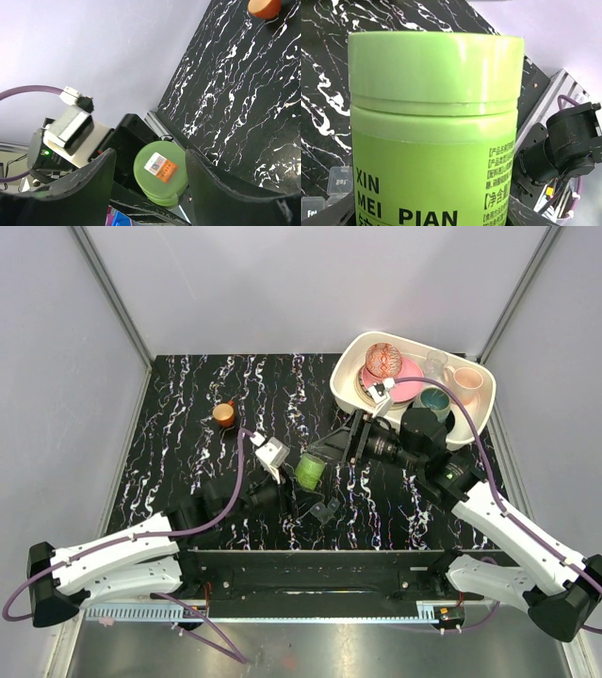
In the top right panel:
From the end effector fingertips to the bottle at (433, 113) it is 85 mm.
